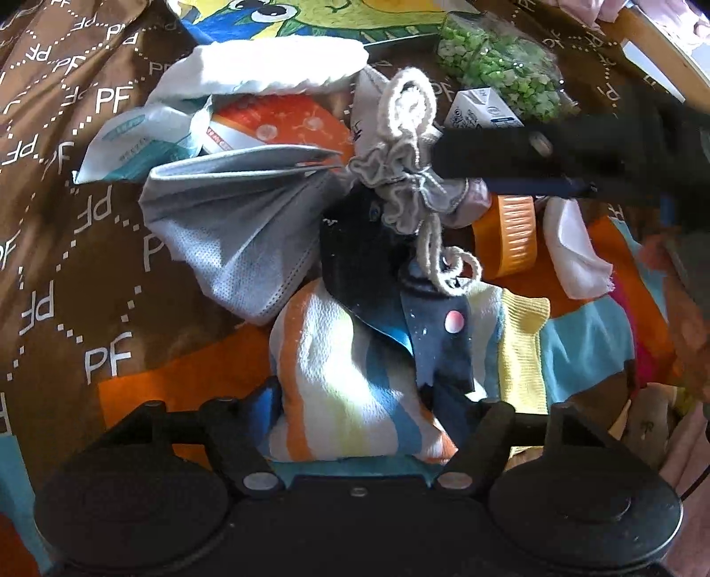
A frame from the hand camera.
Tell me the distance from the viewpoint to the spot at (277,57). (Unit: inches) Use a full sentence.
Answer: The estimated depth of the spot at (277,57) from the camera is 5.3 in.
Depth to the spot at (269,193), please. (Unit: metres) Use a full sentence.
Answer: The camera sees the spot at (269,193) at a depth of 0.138 m.
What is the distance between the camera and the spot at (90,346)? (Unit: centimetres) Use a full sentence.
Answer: The distance from the camera to the spot at (90,346) is 14.0 cm.
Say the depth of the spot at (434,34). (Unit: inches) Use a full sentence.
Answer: The depth of the spot at (434,34) is 10.2 in.
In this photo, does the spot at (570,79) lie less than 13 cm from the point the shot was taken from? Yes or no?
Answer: No
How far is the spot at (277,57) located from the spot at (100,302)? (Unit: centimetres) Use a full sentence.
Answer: From the spot at (277,57) to the spot at (100,302) it is 16.9 cm.
